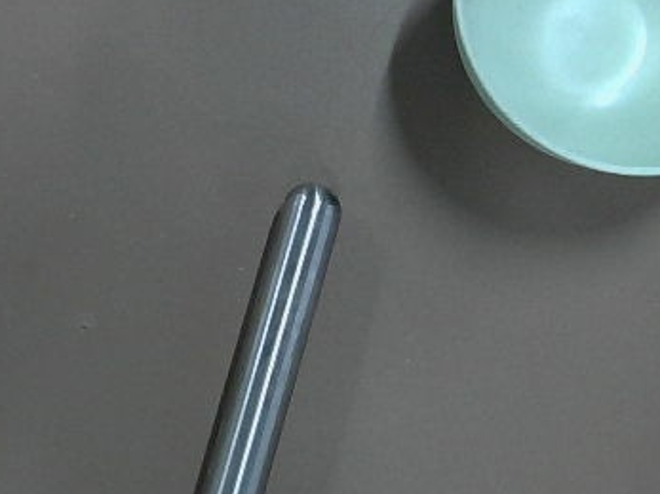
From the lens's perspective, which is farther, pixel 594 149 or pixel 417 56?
pixel 417 56

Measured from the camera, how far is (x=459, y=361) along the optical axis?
378 millimetres

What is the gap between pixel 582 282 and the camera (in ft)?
1.260

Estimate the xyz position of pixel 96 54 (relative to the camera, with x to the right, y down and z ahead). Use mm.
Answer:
(-101, -83, 368)

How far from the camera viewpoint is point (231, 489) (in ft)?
1.139

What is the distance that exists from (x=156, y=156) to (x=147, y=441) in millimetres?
120

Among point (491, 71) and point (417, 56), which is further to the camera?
point (417, 56)

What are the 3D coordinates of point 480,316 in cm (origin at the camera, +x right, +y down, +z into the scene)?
(6.2, 2.9, 37.9)

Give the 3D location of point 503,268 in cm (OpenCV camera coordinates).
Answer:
(7.2, 0.9, 38.1)

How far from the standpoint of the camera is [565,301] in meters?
0.383

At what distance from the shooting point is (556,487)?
0.380 meters

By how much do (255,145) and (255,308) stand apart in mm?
70

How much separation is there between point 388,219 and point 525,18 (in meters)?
0.101

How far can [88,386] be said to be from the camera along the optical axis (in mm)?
363

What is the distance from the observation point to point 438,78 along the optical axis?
382mm

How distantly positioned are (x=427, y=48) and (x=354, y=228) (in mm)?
84

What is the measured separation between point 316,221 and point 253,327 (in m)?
0.050

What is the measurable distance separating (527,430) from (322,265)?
0.110 meters

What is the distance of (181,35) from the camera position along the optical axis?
37.2cm

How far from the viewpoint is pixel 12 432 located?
0.359 metres

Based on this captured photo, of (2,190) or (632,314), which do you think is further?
(632,314)
